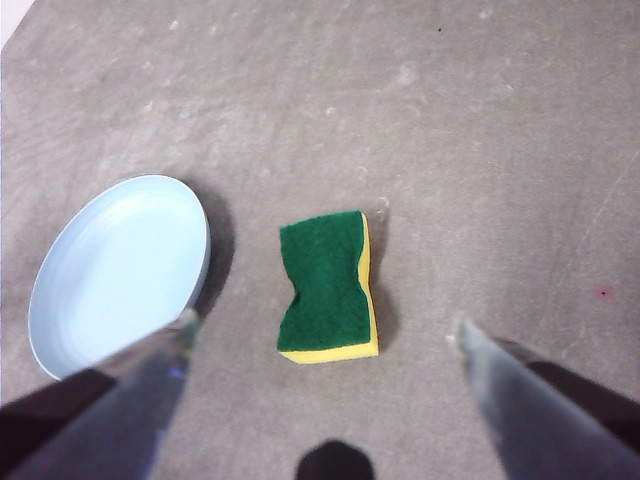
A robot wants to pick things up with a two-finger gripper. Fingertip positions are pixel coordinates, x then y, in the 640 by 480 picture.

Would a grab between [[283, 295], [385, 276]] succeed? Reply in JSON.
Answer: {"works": true}

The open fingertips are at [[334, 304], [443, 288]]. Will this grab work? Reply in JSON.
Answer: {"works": false, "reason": "finger_hits_object"}

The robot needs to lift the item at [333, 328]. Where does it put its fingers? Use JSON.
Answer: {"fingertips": [[286, 299], [385, 282]]}

